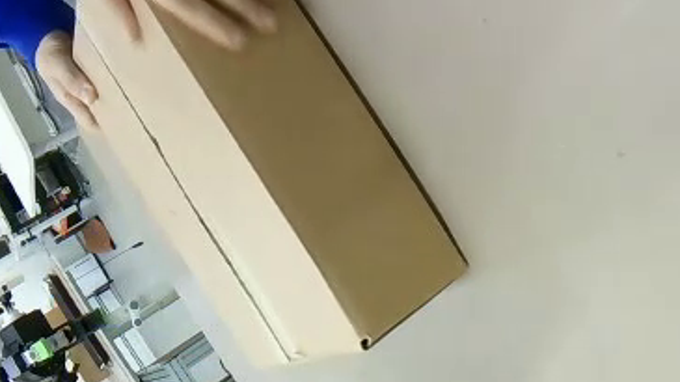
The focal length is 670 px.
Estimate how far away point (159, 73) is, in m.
0.44
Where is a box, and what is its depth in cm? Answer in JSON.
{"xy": [259, 159], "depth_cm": 42.0}
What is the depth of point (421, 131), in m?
0.44
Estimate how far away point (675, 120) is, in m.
0.29
